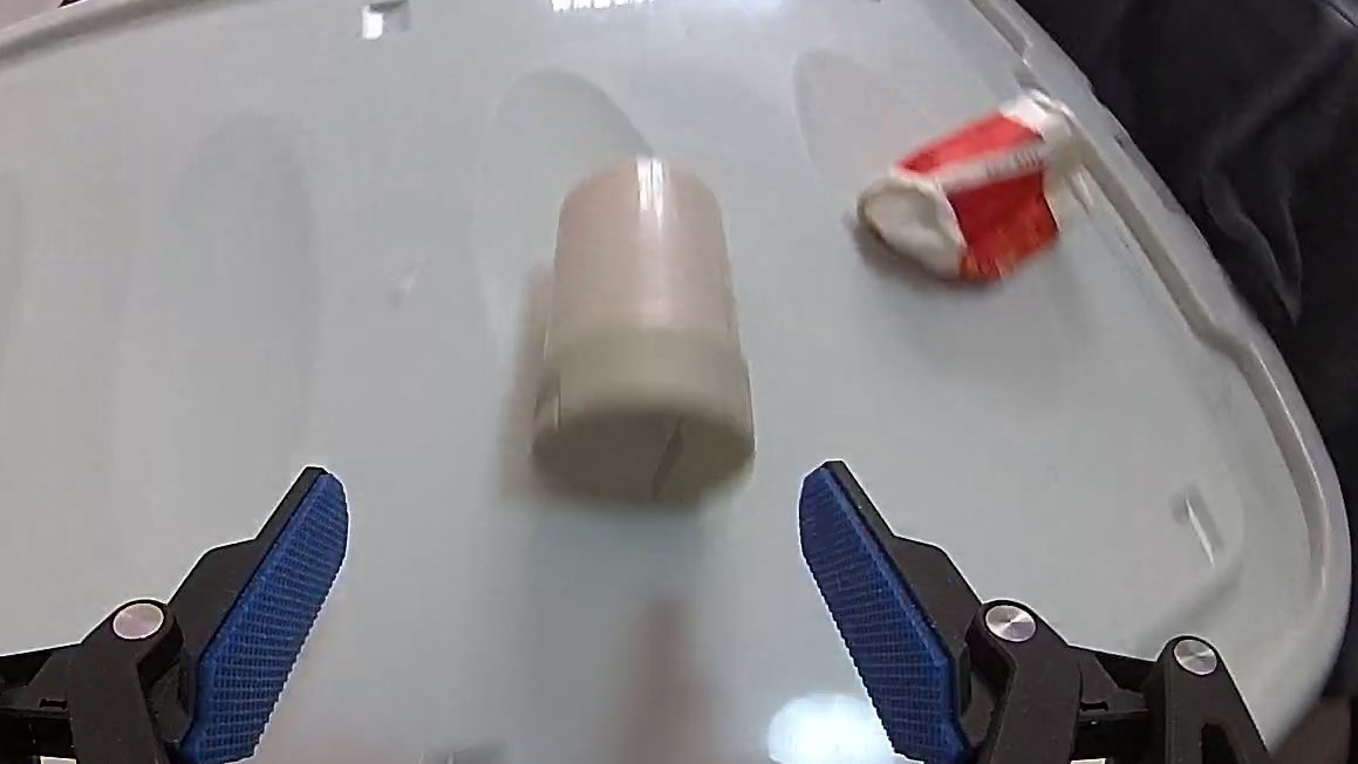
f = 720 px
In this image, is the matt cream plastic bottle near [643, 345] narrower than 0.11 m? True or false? True
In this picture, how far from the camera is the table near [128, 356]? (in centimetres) 18.4 cm from the camera.
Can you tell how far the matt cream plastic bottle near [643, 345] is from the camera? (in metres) It's about 0.144 m away.
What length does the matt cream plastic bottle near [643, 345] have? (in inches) around 3.4 in
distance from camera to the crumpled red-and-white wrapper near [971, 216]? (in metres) Estimated at 0.202 m.
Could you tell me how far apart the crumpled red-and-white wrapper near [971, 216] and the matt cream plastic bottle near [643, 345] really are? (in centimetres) Straight line: 13.0 cm.
